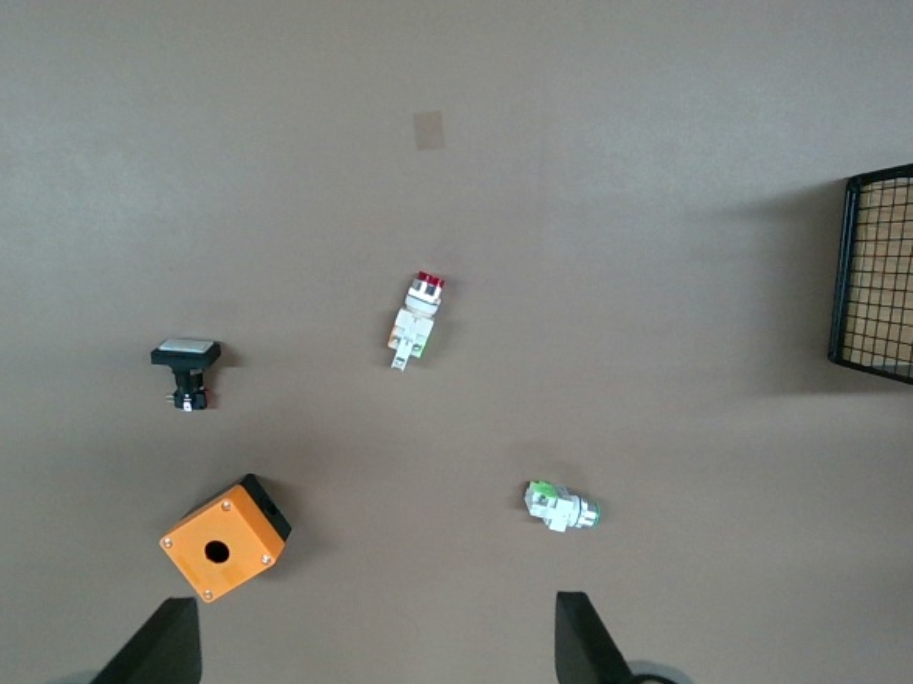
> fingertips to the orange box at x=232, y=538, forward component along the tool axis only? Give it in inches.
13.3 in.
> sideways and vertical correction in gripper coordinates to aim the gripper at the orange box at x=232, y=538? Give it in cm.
You'd move 14.8 cm to the left and 10.1 cm down.
